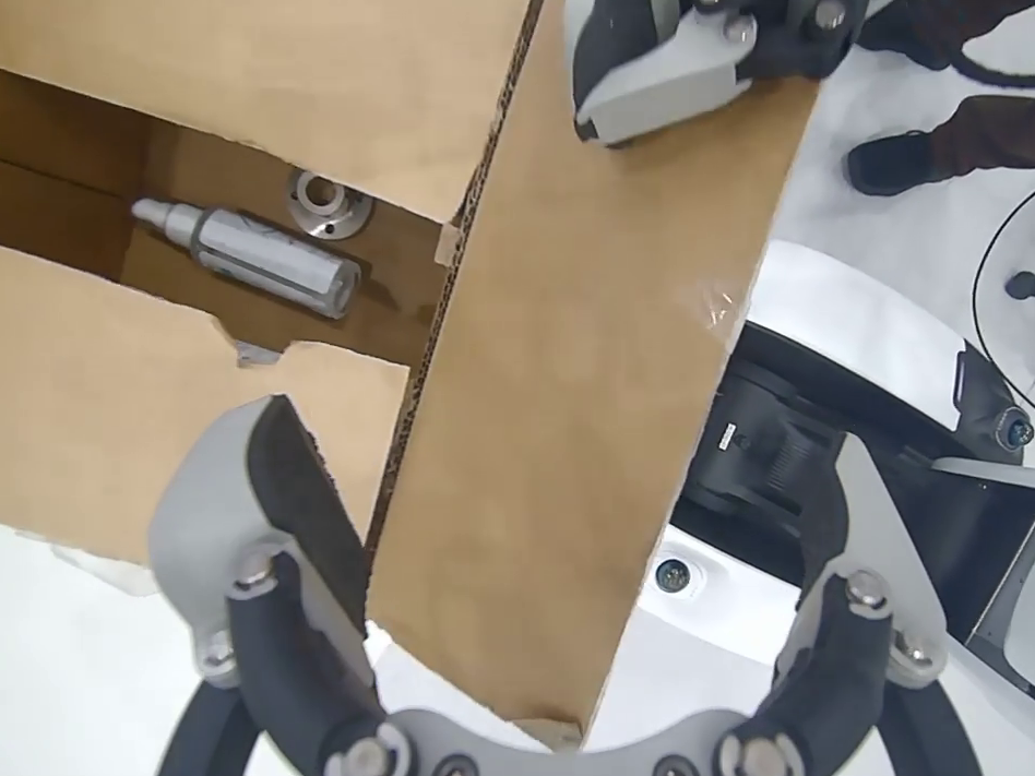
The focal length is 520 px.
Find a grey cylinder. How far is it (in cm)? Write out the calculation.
Pixel: (242, 252)
Edge pixels: (135, 203), (352, 295)
Apparent size = √((352 − 135)² + (295 − 203)²) = 236 px
True size ≈ 14.5 cm
Depth = focal length × true size / apparent size = 520 × 14.5 / 236 = 31.9 cm
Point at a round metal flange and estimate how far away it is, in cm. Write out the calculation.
Pixel: (324, 197)
Edge pixels: (288, 196), (365, 225)
Apparent size = √((365 − 288)² + (225 − 196)²) = 82 px
True size ≈ 5.4 cm
Depth = focal length × true size / apparent size = 520 × 5.4 / 82 = 34.2 cm
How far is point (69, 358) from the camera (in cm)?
20.3
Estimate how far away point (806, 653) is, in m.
0.074
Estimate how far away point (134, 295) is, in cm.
20.3
